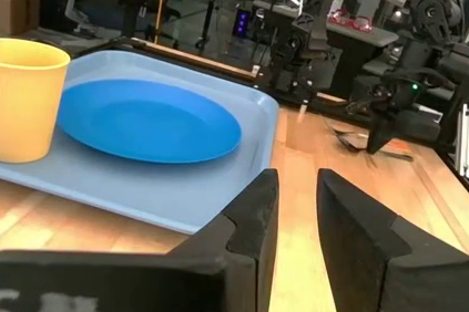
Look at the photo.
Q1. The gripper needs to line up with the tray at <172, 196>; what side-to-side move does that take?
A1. left: 10.9 centimetres

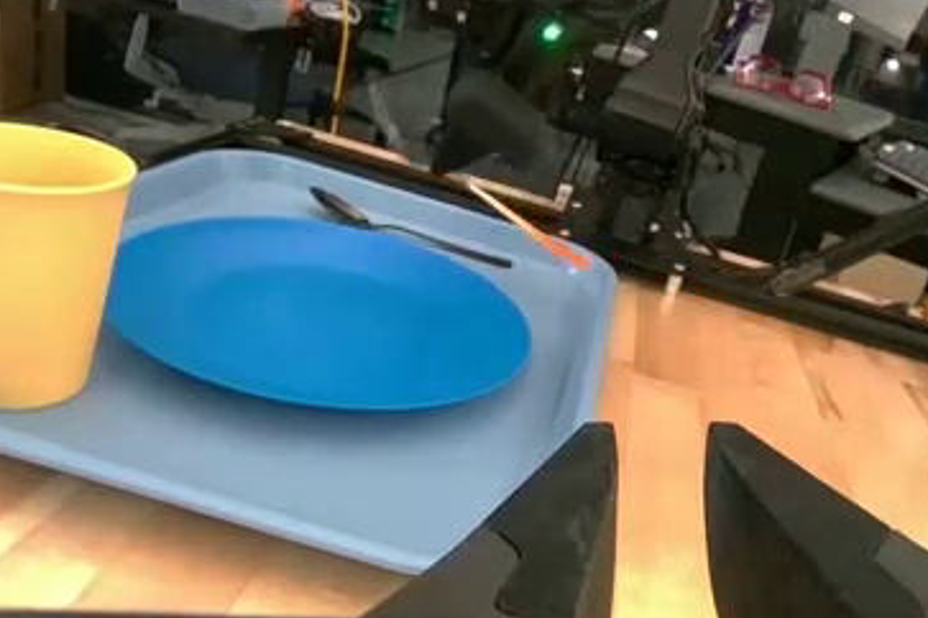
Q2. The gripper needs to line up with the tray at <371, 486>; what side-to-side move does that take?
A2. left: 10.9 centimetres

